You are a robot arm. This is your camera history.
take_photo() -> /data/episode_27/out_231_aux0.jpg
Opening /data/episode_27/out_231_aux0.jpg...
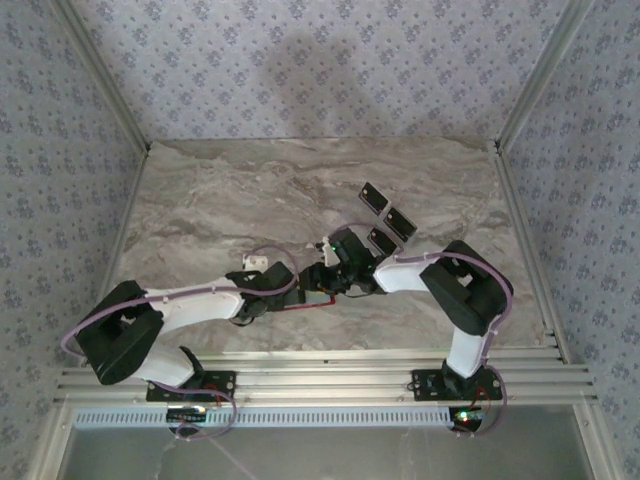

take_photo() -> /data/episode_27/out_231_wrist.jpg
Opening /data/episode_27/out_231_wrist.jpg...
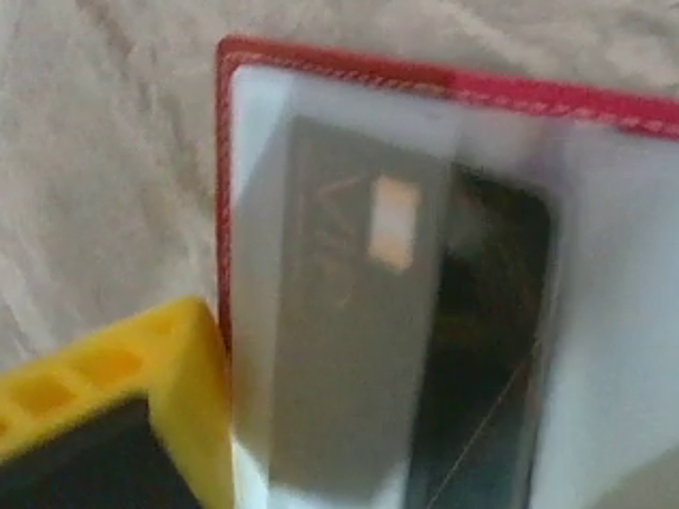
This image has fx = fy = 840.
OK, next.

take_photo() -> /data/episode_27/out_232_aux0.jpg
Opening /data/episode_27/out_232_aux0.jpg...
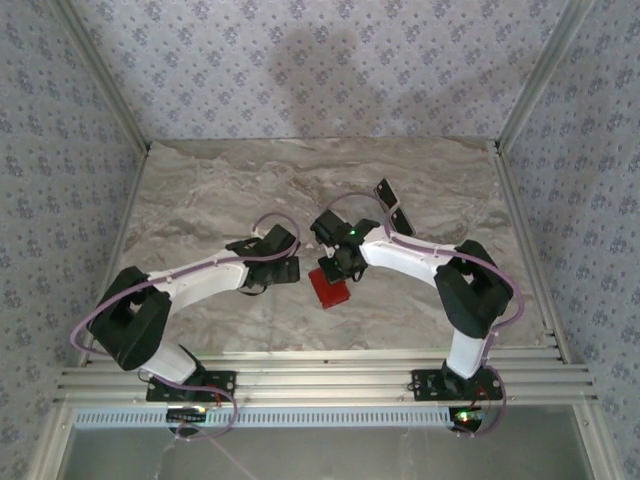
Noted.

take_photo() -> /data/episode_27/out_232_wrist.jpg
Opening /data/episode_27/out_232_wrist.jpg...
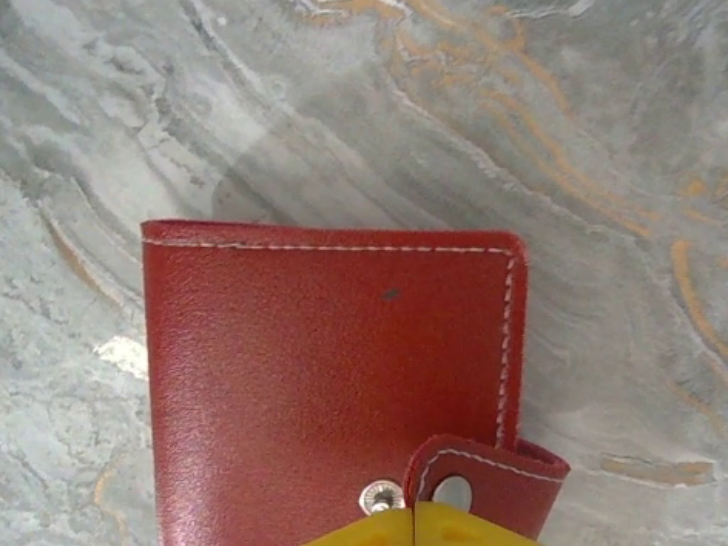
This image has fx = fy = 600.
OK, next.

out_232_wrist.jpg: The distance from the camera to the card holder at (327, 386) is 0.098 meters.
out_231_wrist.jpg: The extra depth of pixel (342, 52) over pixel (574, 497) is 0.036 meters.
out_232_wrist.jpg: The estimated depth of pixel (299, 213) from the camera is 0.129 meters.
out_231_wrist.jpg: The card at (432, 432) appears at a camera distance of 0.113 meters.
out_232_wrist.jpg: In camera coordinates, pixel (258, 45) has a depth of 0.125 meters.
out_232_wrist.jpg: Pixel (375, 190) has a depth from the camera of 0.126 meters.
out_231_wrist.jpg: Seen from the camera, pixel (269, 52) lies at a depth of 0.149 meters.
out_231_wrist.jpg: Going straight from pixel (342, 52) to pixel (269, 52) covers 0.021 meters.
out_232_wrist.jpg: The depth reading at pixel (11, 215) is 0.139 meters.
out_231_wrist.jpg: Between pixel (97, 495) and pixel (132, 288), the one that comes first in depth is pixel (97, 495).
